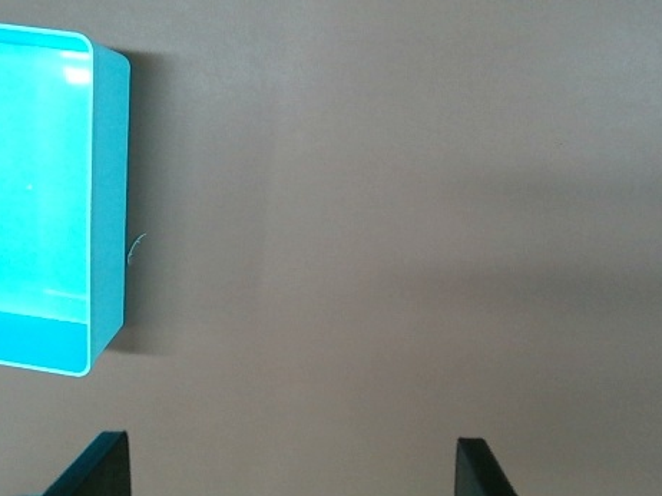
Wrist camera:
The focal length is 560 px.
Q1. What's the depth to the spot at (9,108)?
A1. ~59 centimetres.

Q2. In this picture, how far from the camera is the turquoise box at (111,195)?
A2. ~56 centimetres.

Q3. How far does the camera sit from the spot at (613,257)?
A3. ~59 centimetres.

